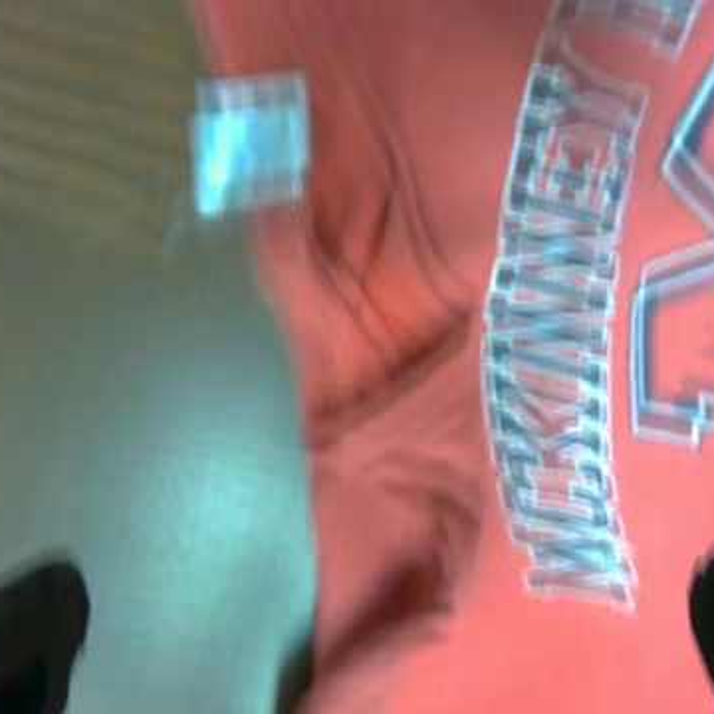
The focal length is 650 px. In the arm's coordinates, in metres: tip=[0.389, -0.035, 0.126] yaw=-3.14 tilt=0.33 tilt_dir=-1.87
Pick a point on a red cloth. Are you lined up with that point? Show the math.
Red cloth: at (637, 260)
Where the gripper would land: (347, 398)
Error right in the image ≈ 0.104 m
Error up in the image ≈ 0.050 m
Image right, in the arm's axes = (cos(yaw), sin(yaw)) = (cos(-3.14), sin(-3.14)) = (-1.000, -0.002)
Image up, in the arm's axes = (-sin(yaw), cos(yaw)) = (0.002, -1.000)
Move = error right * image right + error up * image up = 0.104 * (-1.000, -0.002) + 0.050 * (0.002, -1.000) = (-0.104, -0.050) m
New position = tip + move = (0.389, -0.035) + (-0.104, -0.050) = (0.285, -0.085) m
Length of the move = sqrt((-0.104)^2 + (-0.050)^2) = 0.115 m
Lined up (within 0.02 m)? 0.115 >= 0.02, so no
